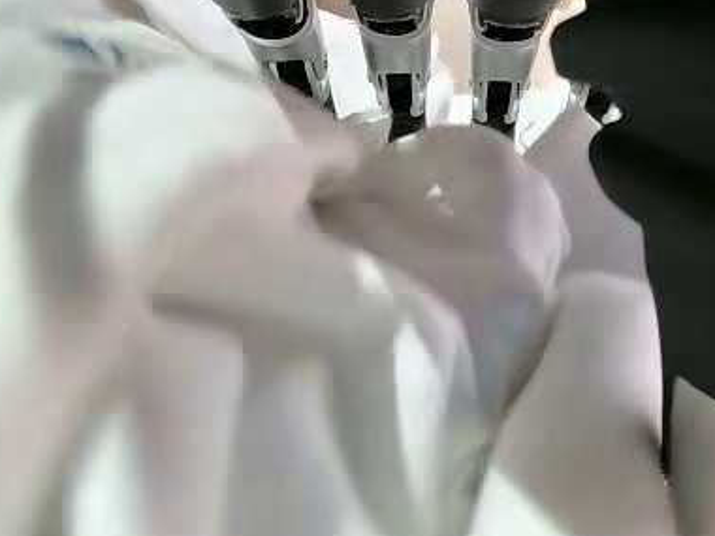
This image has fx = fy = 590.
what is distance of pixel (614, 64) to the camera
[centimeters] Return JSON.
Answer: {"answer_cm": 5.8}
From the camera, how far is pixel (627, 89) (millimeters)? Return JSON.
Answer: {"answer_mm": 59}
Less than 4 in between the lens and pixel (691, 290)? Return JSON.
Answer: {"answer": true}
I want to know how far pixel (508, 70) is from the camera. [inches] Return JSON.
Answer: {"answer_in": 4.7}
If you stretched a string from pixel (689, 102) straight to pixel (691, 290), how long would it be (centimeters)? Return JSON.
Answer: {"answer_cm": 2.3}
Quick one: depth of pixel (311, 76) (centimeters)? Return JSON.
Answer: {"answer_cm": 12.5}
